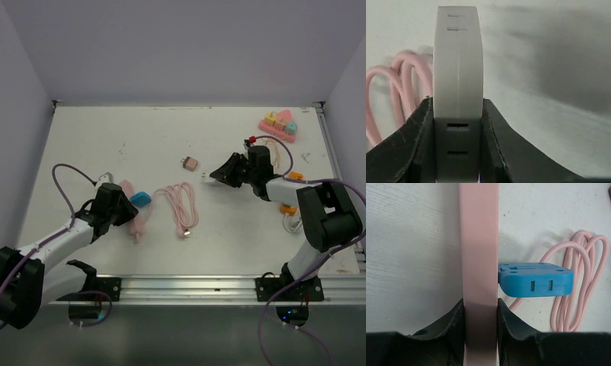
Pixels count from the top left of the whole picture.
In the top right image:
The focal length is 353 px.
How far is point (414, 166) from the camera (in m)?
0.080
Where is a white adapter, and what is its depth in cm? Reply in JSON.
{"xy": [458, 60], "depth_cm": 11.5}
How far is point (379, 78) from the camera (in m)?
0.324
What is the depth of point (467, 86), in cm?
11.5
